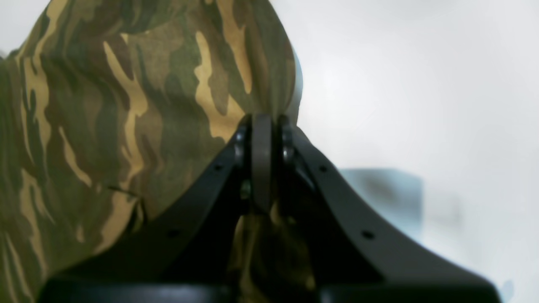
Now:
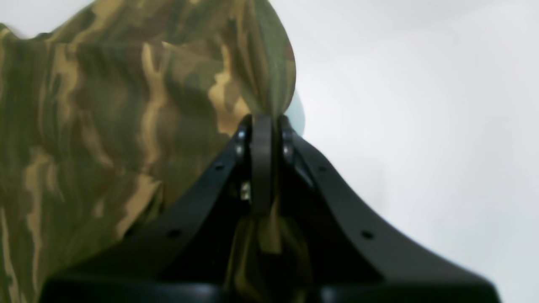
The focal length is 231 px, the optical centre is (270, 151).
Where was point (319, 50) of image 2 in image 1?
[342, 25]
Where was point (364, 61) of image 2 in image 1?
[410, 33]
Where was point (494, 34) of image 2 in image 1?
out of view
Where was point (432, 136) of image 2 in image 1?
[523, 138]
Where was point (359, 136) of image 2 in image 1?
[408, 145]
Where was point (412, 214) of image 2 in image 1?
[492, 252]
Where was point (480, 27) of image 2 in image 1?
out of view
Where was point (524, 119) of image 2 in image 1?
out of view
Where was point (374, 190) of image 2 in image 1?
[433, 220]
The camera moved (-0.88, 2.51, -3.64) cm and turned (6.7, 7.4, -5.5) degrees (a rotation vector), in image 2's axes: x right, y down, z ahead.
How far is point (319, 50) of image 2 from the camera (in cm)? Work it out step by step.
In image 1: (342, 25)
Lens distortion: small
Corrected for the turn = (342, 25) rotated by (-6.7, -7.4, 5.5) degrees = (317, 67)
Shift in y = 67 − 50 = 17 px
Pixels from centre = 67 − 151 = -84 px
Depth = (focal length × move down − pixels from centre × move ahead) ÷ shift = (231 × 2.51 − (-84) × (-3.64)) ÷ 17 = (579.81 − 305.76) ÷ 17 = 274.05 ÷ 17 = 16.1 cm
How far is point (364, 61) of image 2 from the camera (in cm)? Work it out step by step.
In image 1: (410, 33)
Lens distortion: small
Corrected for the turn = (410, 33) rotated by (-6.7, -7.4, 5.5) degrees = (375, 82)
Shift in y = 82 − 61 = 21 px
Pixels from centre = 82 − 151 = -69 px
Depth = (focal length × move down − pixels from centre × move ahead) ÷ shift = (231 × 2.51 − (-69) × (-3.64)) ÷ 21 = (579.81 − 251.16) ÷ 21 = 328.65 ÷ 21 = 15.6 cm
